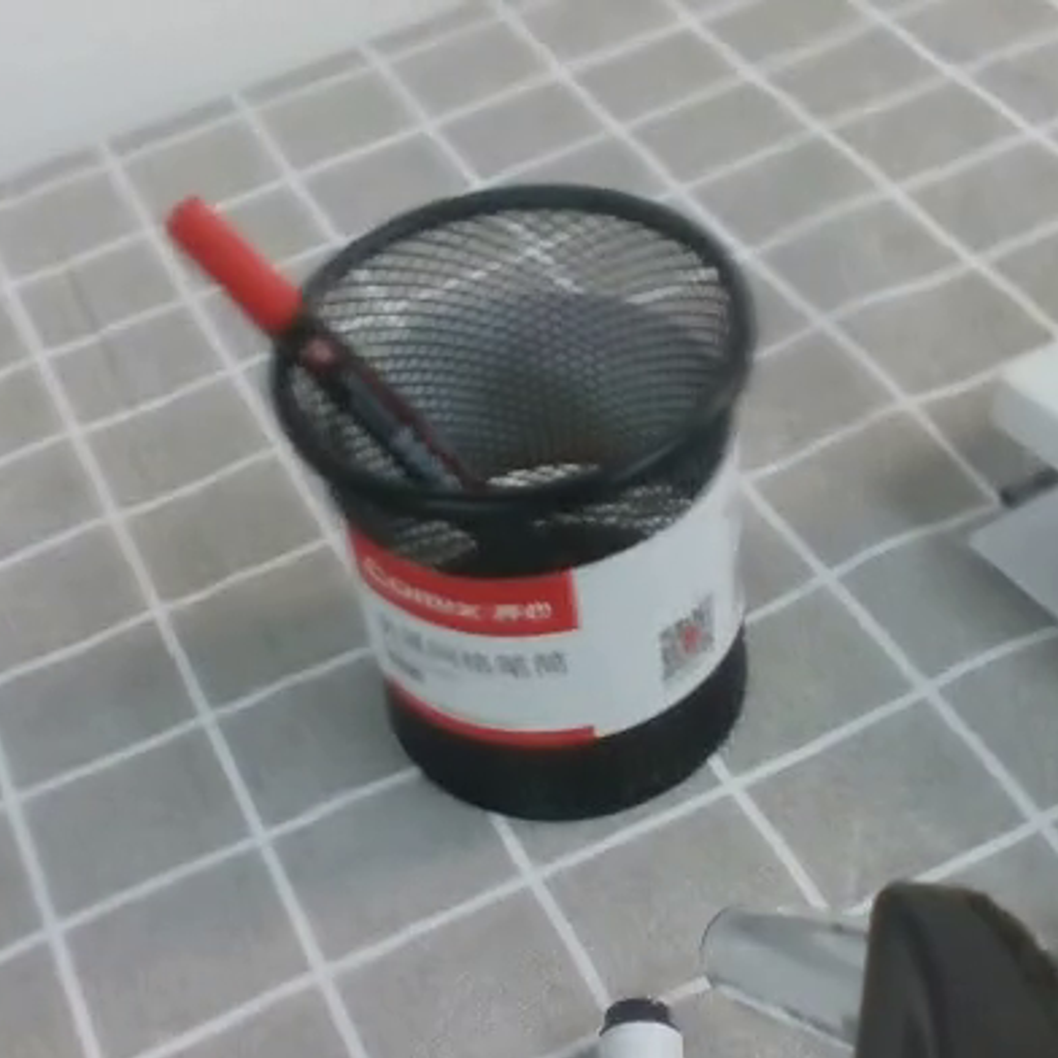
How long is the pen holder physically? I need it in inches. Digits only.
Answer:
5.1
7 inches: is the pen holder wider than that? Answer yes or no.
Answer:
no
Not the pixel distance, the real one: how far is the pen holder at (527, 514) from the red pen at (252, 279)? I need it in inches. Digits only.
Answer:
2.6
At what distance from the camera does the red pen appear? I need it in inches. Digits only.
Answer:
11.5
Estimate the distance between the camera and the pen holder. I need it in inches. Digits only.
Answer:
11.2
